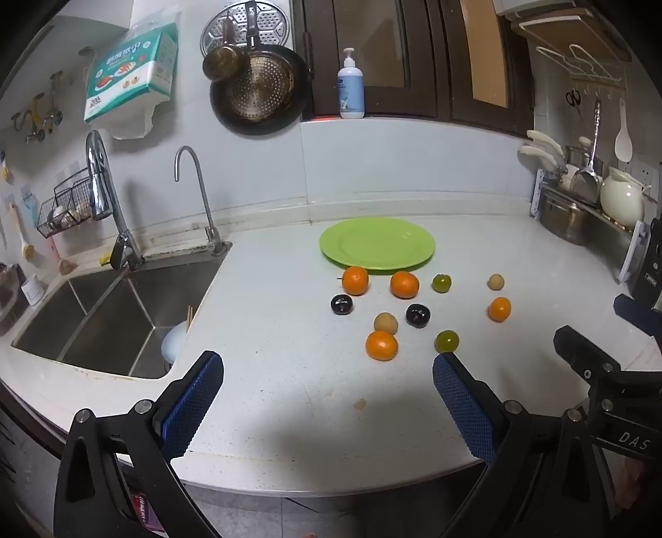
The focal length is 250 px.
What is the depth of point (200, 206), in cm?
57.9
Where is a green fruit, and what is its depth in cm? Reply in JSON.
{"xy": [447, 340], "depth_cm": 24.8}
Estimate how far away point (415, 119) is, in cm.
50.7
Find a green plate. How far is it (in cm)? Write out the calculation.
Pixel: (375, 243)
Edge pixels: (319, 243), (435, 243)
Span in the image = 435 − 319 = 116 px
True span ≈ 21.6 cm
Depth = focal length × true span / span in the image = 250 × 21.6 / 116 = 46.6 cm
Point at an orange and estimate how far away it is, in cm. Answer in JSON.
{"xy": [380, 342], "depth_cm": 25.1}
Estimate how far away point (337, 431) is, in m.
0.198
